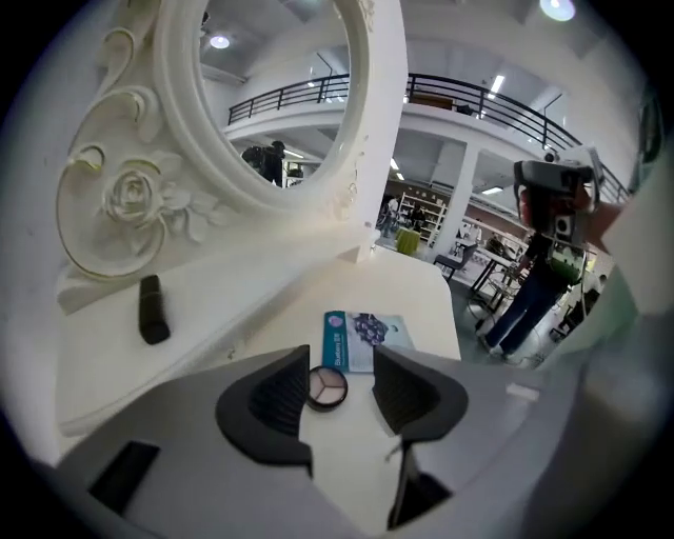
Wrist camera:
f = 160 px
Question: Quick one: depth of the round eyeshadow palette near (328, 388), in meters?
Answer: around 0.152 meters

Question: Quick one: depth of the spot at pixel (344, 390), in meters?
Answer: around 0.153 meters

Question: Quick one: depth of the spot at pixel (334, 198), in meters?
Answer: around 0.454 meters

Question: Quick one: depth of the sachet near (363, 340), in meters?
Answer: around 0.234 meters

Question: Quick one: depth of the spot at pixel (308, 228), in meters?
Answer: around 0.396 meters

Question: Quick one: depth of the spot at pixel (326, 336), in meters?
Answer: around 0.231 meters

